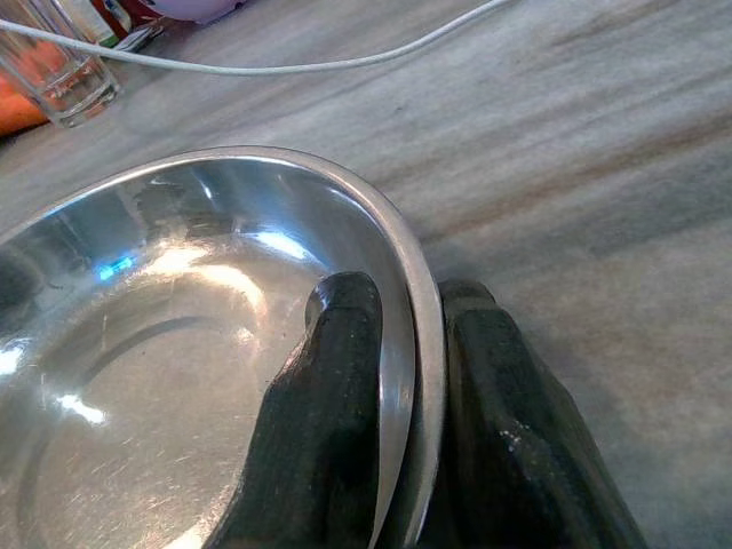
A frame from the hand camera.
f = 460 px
Input: The spot at (219, 404) — depth? A rough figure will do. Tell me briefly.
Output: Roughly 128 mm.
Input: how far apart the spot at (275, 176) and the spot at (184, 414)
A rough figure will do. Answer in a sentence.
Output: I'd say 74 mm.
Input: depth of the spot at (567, 29) relative to the spot at (184, 414), how much more
A rough figure will do. Answer in a sentence.
Output: It's 32 mm farther away.
Input: In this picture, how far from the camera is the spot at (686, 415)? A rough figure will do. Answer in a sentence.
Output: The depth is 77 mm.
